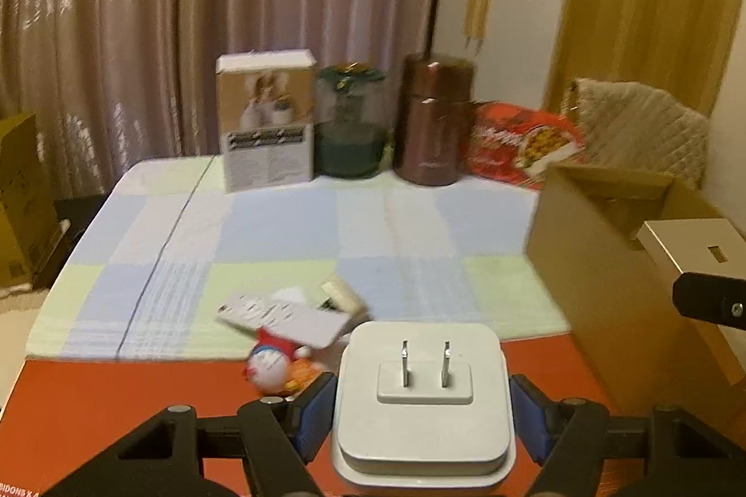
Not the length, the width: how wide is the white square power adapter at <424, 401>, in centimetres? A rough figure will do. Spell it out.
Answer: Five centimetres
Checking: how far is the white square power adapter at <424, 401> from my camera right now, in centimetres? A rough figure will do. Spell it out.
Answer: Thirteen centimetres
